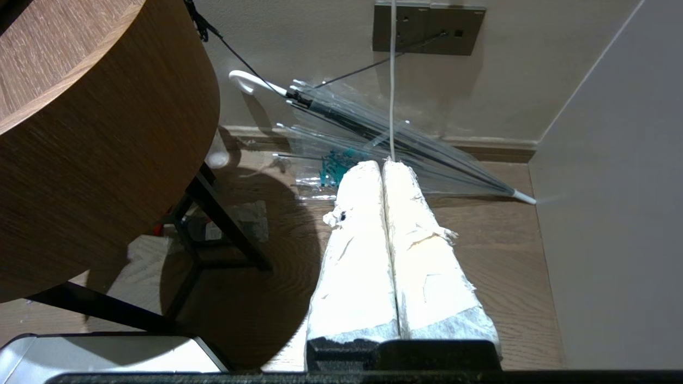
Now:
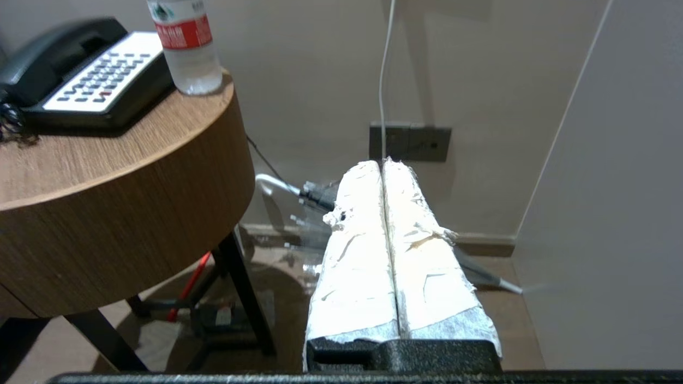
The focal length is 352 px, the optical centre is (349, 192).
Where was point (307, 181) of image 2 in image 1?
[295, 79]
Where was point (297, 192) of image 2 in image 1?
[283, 92]
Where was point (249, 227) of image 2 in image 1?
[231, 129]
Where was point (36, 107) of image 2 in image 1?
out of view
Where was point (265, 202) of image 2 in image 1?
[247, 101]
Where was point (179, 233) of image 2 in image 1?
[111, 204]
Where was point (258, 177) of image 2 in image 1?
[231, 73]
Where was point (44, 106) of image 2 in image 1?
out of view
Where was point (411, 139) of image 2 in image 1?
[429, 25]
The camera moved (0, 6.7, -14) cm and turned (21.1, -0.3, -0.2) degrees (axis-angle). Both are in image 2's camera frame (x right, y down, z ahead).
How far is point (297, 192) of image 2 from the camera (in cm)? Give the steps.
In image 1: (283, 92)
Lens distortion: small
Without the rotation = (283, 92) rotated by (-21.1, 0.3, 0.2) degrees = (287, 224)
Parallax in y = 224 − 192 = 32 px
Pixels from centre = 224 − 192 = 32 px
Depth = (focal length × move down − pixels from centre × move ahead) ÷ parallax = (352 × 6.7 − 32 × (-14)) ÷ 32 = (2358.4 − (-448)) ÷ 32 = 2806.4 ÷ 32 = 87.7 cm
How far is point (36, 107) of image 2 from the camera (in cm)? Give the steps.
In image 1: out of view, so can't triangulate
Depth ≈ 39.2 cm
